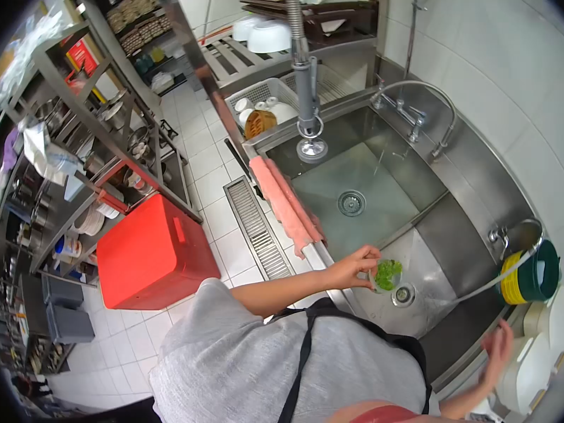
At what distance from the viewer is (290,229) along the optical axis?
0.55 m

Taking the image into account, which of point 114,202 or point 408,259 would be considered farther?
point 114,202

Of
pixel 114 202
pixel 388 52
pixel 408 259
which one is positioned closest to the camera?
pixel 388 52

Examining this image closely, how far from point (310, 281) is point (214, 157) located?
1.73 metres

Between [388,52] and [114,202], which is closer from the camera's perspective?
[388,52]

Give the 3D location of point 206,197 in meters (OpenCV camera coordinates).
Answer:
(-0.617, -0.117, 1.693)

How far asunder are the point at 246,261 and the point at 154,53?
3280mm

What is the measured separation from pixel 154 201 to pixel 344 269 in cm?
109.3

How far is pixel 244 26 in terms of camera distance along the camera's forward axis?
0.60 metres

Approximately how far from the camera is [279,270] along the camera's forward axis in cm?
136.4

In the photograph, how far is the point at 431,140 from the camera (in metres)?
0.61

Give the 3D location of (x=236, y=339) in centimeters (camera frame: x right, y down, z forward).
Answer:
(-4.3, 11.6, 17.0)

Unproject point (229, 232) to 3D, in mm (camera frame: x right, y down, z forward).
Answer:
(-376, 146, 1520)

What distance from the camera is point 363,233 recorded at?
0.82 meters

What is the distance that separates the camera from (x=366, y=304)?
0.80 metres

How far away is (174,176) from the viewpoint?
61.11 inches

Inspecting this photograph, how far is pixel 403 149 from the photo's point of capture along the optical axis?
749mm

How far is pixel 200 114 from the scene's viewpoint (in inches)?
90.88

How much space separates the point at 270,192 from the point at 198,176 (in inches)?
54.62

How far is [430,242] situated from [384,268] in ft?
1.72

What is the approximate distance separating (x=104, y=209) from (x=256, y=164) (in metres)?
1.16

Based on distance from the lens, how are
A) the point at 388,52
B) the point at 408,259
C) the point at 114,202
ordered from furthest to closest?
1. the point at 114,202
2. the point at 408,259
3. the point at 388,52
